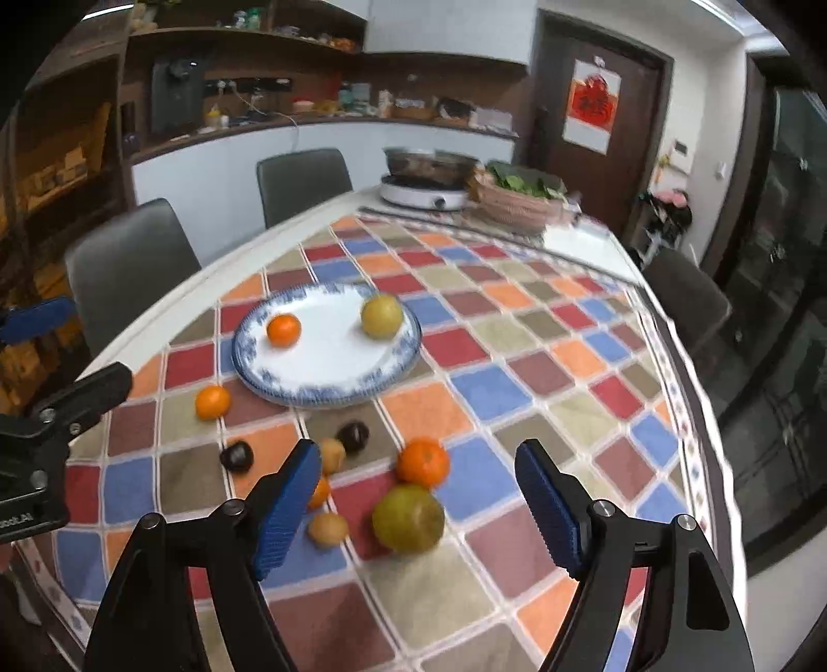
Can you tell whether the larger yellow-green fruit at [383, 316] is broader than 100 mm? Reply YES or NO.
NO

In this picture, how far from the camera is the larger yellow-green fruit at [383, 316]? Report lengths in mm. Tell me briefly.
Roughly 336 mm from the viewpoint.

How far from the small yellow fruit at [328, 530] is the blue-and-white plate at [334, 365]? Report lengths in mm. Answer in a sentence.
It comes to 180 mm.

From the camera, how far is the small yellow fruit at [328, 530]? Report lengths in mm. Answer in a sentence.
Its depth is about 183 mm.

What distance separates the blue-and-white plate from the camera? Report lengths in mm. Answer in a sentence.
That's 325 mm.

